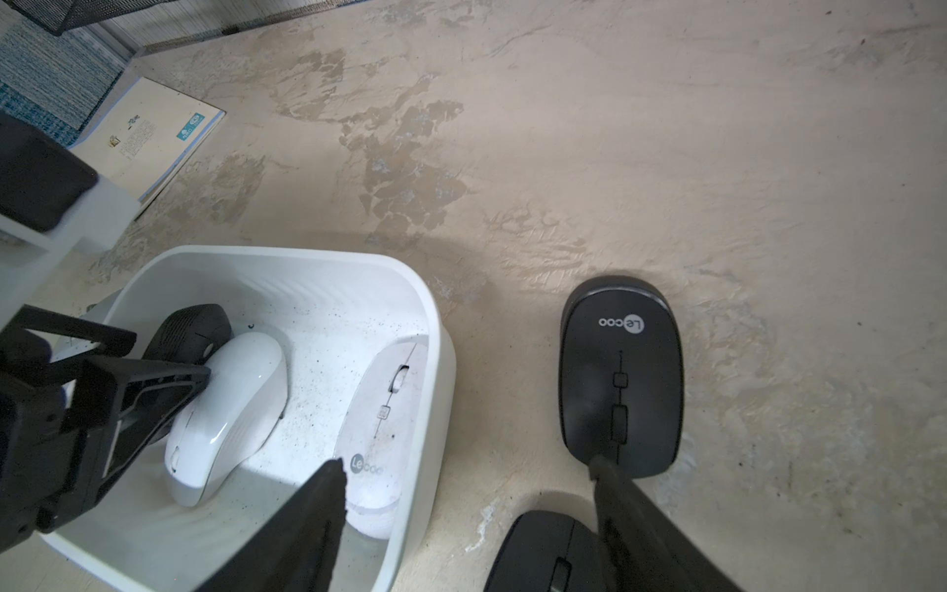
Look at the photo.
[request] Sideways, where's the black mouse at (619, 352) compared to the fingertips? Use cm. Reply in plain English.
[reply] Seen from the wrist camera, the black mouse at (619, 352) is offset from the fingertips by 7.5 centimetres to the right.
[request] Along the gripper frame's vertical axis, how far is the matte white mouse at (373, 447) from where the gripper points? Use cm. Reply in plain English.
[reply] The TCP, moving up or down in the gripper's own frame to center on the matte white mouse at (373, 447), needs to go 6.3 centimetres down.
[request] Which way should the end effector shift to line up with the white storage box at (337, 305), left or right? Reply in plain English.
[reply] To line up with the white storage box, the gripper must shift left.
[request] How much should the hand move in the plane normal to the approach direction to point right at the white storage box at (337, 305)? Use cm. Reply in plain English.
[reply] To line the gripper up with the white storage box at (337, 305) in its own frame, it should move 10.2 centimetres to the left and 3.3 centimetres down.
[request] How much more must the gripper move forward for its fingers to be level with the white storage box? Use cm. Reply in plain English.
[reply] Along the gripper's pointing direction, the white storage box lies ahead of the fingertips by 16.0 centimetres.
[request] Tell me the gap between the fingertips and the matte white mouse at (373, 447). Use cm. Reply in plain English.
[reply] The gap between the jaw tips and the matte white mouse at (373, 447) is about 10.4 centimetres.
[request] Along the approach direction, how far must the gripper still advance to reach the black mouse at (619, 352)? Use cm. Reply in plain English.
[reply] The remaining forward travel before the fingers are even with the black mouse at (619, 352) is 7.5 centimetres.
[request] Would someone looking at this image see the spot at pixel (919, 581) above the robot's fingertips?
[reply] No.
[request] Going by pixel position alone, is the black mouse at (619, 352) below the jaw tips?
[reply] No.
